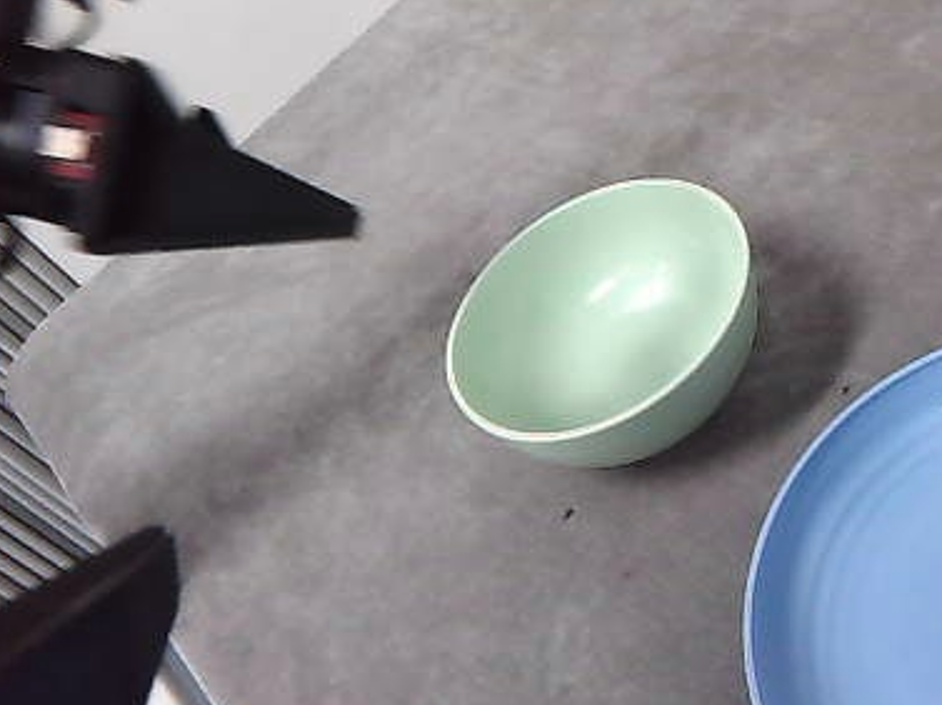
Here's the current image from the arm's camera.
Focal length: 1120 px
**Question:** how far do I still have to push forward to be even with the bowl at (600, 336)
[a] 531 mm [b] 364 mm [c] 775 mm [d] 249 mm
**Answer:** [b] 364 mm

**Question:** L/R offset to the bowl at (600, 336) from the tips?
**Answer:** Right by 5 mm.

